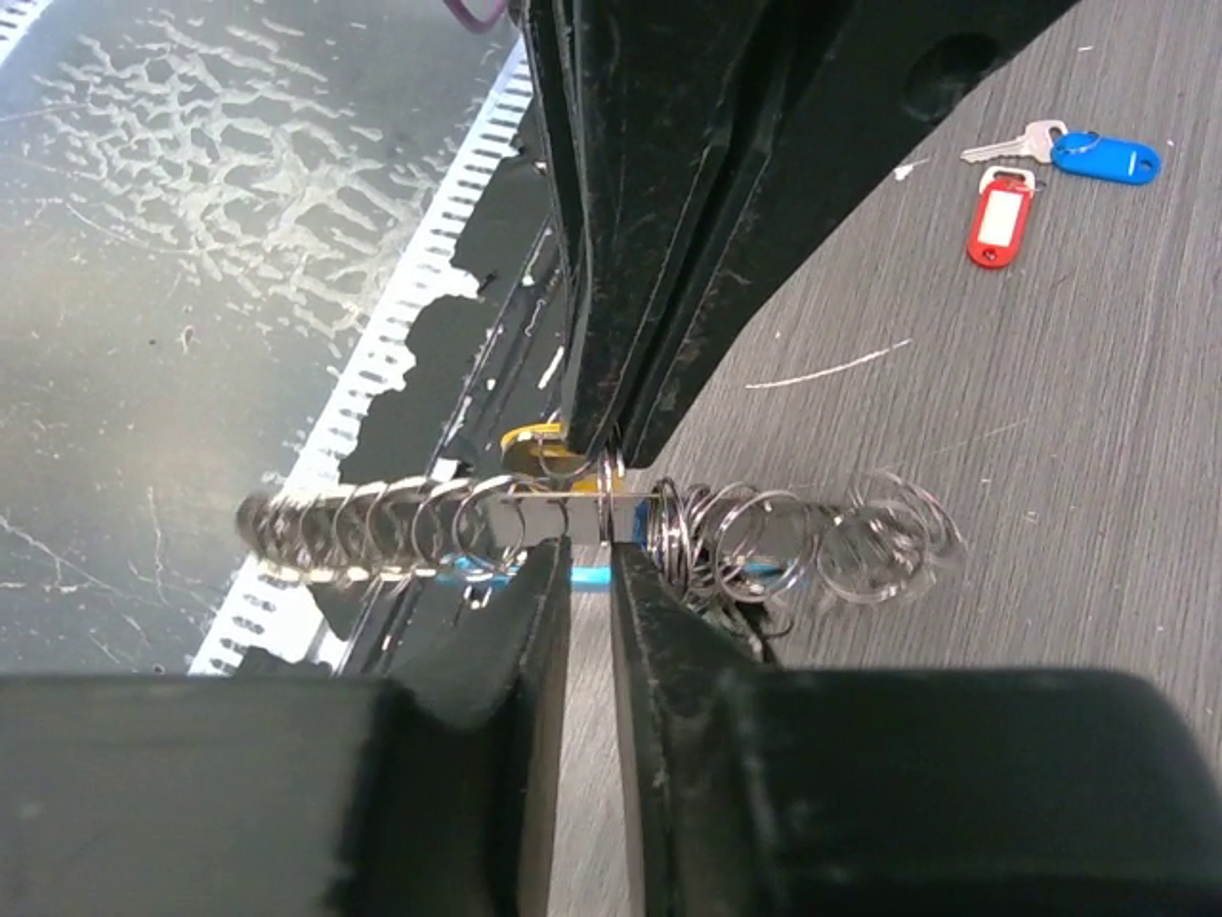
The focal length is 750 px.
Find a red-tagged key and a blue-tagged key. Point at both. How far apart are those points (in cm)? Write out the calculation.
Red-tagged key: pixel (1007, 190), depth ≈ 36.2 cm
Blue-tagged key: pixel (1079, 153), depth ≈ 36.6 cm
Difference in the image plane ≈ 4.3 cm
Depth difference = 36.6 - 36.2 = 0.4 cm
Distance = sqrt(difference in the image plane^2 + depth difference^2) = sqrt(4.3^2 + 0.4^2) = 4.3 cm
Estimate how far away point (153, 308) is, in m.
0.408
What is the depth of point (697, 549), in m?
0.145
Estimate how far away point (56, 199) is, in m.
0.443
